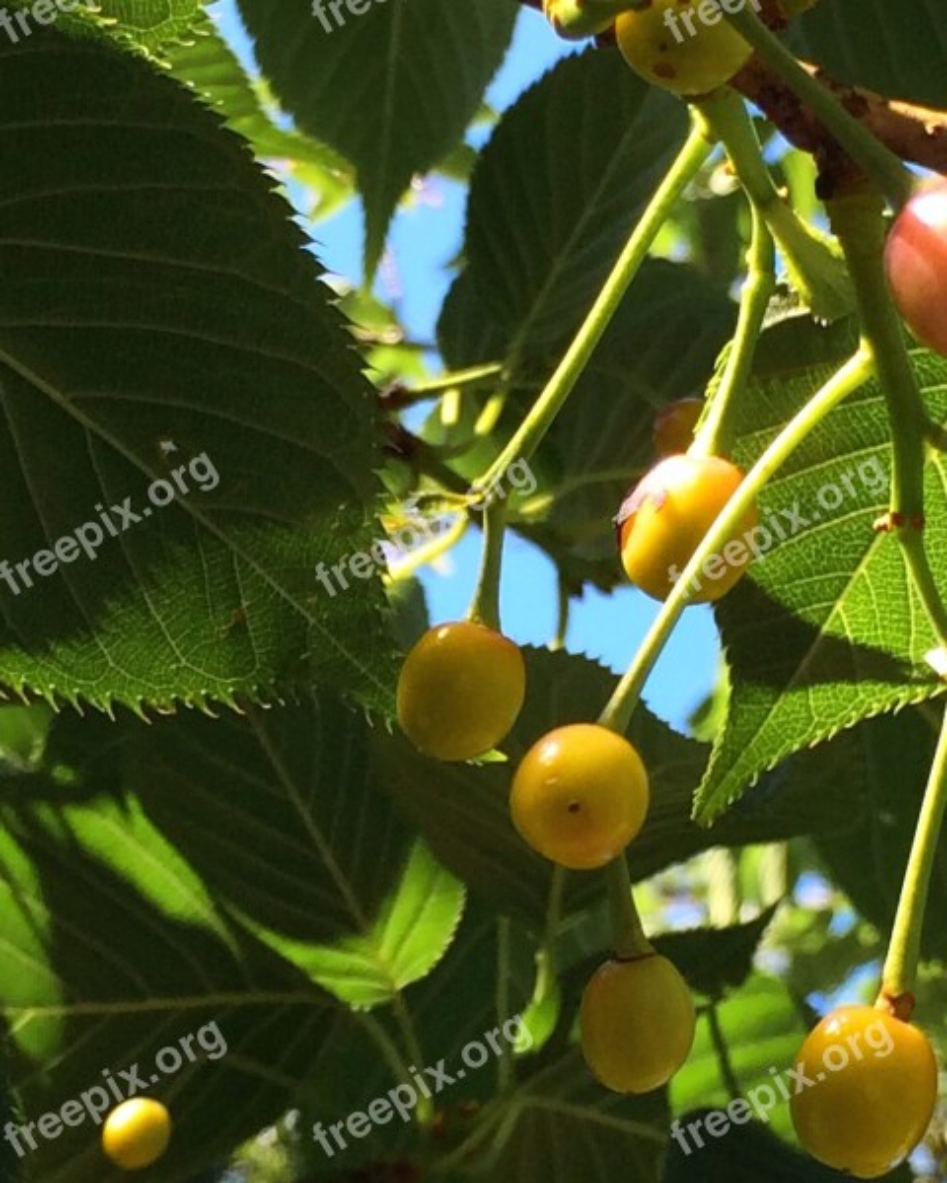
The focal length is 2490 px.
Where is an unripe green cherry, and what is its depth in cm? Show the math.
Position in the image: (863, 1091)
Edge pixels: (853, 1176), (874, 1008)
Apparent size = sqrt((874 - 853)**2 + (1176 - 1008)**2) = 169 px
Actual size ~ 1.2 cm
Depth = focal length * actual size / apparent size = 2490 * 1.2 / 169 = 17.7 cm
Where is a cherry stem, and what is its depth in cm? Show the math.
Position in the image: (725, 531)
Edge pixels: (598, 720), (855, 353)
Apparent size = sqrt((855 - 598)**2 + (720 - 353)**2) = 448 px
Actual size ~ 3.2 cm
Depth = focal length * actual size / apparent size = 2490 * 3.2 / 448 = 17.8 cm
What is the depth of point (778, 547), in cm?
20.2
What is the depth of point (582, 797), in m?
0.175
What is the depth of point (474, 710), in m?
0.183
